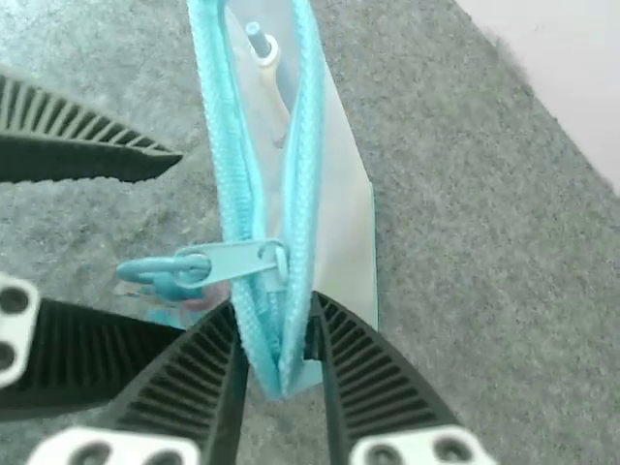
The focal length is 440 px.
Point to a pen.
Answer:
(263, 48)

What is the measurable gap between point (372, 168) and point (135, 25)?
19.5 cm

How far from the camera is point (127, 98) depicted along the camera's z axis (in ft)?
0.949

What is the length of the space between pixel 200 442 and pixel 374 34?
1.175ft

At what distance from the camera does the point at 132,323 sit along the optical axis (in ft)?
0.371

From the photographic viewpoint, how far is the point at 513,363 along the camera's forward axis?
12.60 inches

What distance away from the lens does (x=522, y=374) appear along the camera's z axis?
12.59 inches

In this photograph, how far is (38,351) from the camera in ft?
0.298

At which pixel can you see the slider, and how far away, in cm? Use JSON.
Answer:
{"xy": [242, 262], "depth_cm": 10.5}

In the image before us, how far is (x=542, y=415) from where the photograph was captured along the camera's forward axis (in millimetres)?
316

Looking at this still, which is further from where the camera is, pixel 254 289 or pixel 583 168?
pixel 583 168

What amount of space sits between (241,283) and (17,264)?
203 mm

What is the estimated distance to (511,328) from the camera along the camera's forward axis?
1.075 feet

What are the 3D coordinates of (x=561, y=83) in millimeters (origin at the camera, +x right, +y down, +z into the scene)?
(210, -130, 382)

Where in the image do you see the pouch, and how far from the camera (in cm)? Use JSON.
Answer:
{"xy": [308, 165], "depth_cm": 11.0}

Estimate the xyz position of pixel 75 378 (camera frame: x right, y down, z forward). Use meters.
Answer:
(-0.053, 0.032, 0.095)

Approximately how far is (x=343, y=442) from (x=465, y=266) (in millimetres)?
273

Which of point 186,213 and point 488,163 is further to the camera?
point 488,163

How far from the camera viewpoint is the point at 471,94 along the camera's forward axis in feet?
1.247

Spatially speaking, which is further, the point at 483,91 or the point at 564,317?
the point at 483,91
